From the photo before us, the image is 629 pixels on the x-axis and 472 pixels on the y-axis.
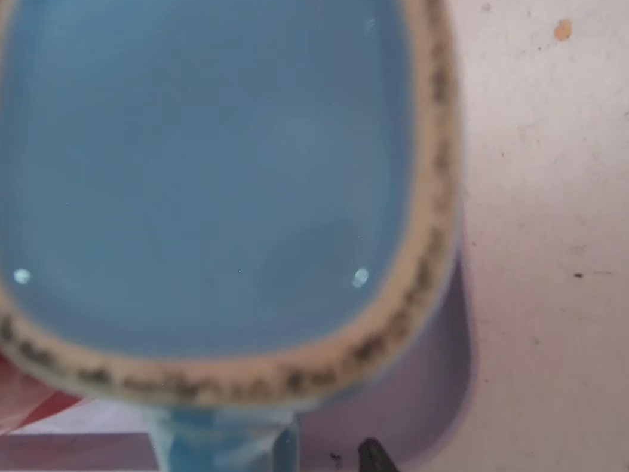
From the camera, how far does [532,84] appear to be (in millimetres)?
148

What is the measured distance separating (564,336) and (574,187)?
4.6 cm

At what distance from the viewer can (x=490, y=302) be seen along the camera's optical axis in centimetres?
13.8

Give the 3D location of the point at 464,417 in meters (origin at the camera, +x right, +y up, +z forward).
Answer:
(0.045, -0.052, 0.127)

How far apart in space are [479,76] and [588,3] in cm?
4.4

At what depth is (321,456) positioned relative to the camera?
0.128 meters

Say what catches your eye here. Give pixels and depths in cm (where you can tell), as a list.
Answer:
- blue mug (206, 125)
- tray (448, 385): 13.1 cm

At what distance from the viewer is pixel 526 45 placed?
15.0cm

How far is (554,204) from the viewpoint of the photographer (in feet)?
0.466

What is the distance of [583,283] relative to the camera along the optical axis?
139 mm

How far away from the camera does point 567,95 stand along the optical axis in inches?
5.78

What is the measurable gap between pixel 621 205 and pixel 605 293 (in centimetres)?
2.8

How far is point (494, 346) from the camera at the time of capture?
5.36 inches

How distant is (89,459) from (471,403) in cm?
12.7

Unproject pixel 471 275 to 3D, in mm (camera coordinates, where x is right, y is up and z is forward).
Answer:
(51, -12, 139)
